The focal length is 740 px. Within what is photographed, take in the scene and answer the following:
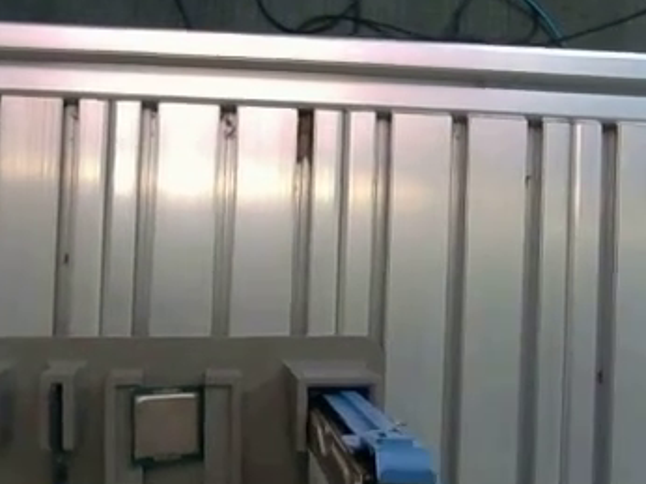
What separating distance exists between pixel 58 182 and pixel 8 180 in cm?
2.5

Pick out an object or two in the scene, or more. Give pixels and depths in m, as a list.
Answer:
- slatted metal table (583, 357): 0.399 m
- square processor chip (157, 425): 0.347 m

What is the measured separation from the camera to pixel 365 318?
382 millimetres

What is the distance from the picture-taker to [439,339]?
0.388 m

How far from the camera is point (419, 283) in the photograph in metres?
0.388

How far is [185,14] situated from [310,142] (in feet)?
3.026

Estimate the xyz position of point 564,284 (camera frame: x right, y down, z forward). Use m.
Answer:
(0.125, 0.023, 0.402)

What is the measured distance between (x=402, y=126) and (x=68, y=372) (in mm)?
207

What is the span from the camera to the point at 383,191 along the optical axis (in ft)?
1.285

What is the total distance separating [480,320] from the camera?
0.392m

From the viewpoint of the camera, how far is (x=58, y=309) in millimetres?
364

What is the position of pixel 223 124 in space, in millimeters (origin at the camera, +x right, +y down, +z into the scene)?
(-52, -61, 384)

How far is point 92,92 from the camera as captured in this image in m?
0.367

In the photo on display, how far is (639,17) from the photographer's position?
133.5 cm

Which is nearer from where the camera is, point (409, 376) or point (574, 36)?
point (409, 376)

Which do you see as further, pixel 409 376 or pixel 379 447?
pixel 409 376

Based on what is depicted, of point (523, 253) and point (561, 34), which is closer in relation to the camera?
point (523, 253)

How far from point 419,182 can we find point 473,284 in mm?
60
